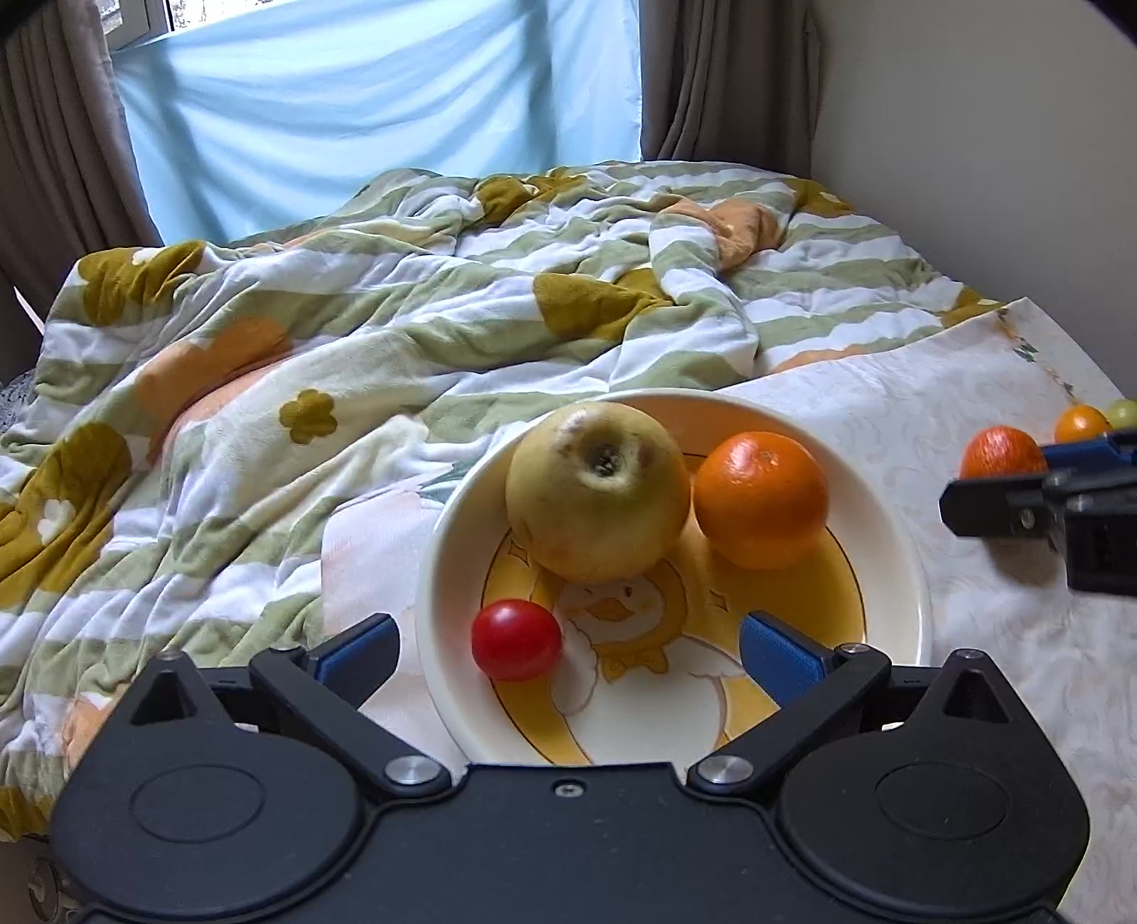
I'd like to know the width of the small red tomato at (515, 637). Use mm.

Around 31 millimeters

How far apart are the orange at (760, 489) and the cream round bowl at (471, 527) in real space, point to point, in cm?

Around 11.2 centimeters

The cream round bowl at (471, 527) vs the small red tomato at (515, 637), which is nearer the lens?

The small red tomato

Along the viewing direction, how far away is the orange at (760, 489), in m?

Around 0.188 meters

